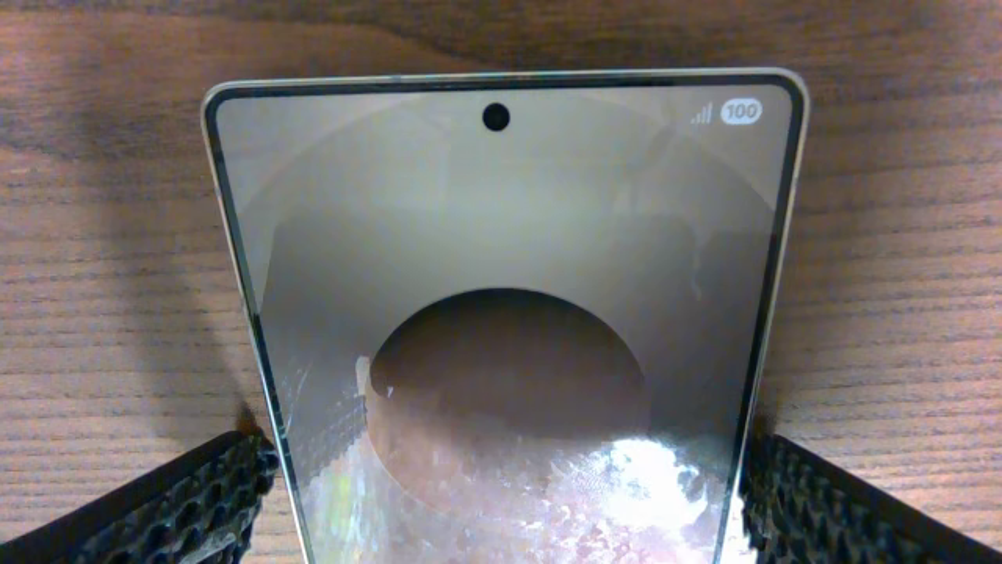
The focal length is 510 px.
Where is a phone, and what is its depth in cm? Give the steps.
Location: (506, 232)
Edge pixels: (248, 315), (771, 315)
Size in the image = 771 - 248 = 523 px
Actual size: about 8.3 cm
Depth = focal length * actual size / size in the image = 510 * 8.3 / 523 = 8.1 cm
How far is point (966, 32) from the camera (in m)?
0.07
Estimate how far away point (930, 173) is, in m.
0.07
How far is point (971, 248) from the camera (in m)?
0.08
